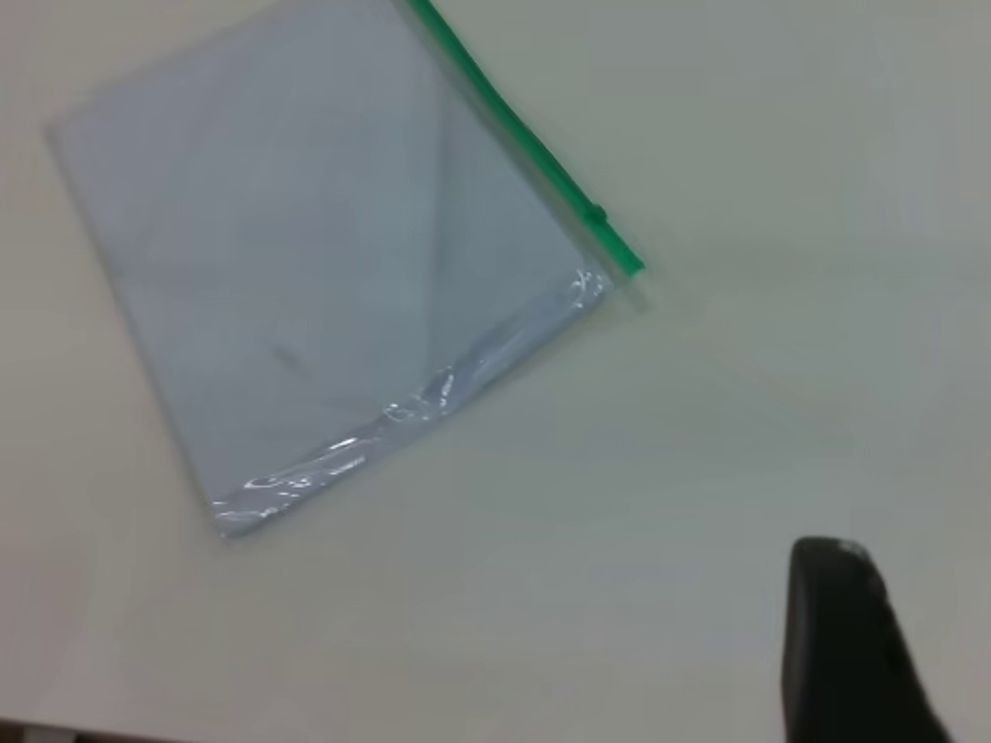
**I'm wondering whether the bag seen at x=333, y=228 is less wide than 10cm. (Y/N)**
N

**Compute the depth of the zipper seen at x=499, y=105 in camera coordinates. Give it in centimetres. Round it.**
63cm

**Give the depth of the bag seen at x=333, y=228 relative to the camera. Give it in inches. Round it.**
24in

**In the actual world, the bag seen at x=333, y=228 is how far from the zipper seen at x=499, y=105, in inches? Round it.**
5in

